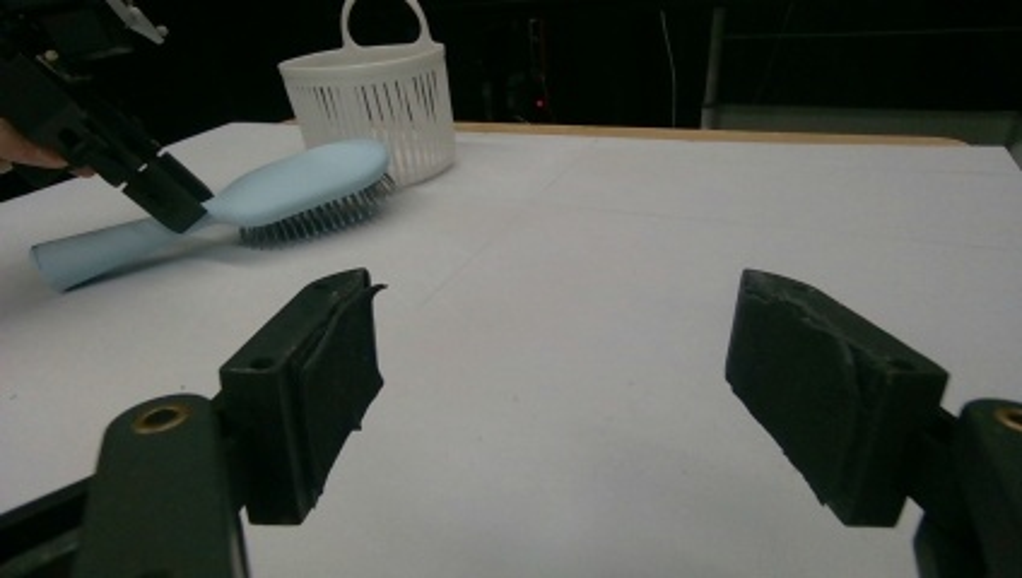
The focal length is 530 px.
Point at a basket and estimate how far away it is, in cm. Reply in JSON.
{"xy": [367, 90], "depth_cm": 36.6}
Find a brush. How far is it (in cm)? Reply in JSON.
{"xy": [309, 193], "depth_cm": 31.7}
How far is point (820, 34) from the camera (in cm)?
137.1
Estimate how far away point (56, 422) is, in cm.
22.1
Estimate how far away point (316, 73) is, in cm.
36.6
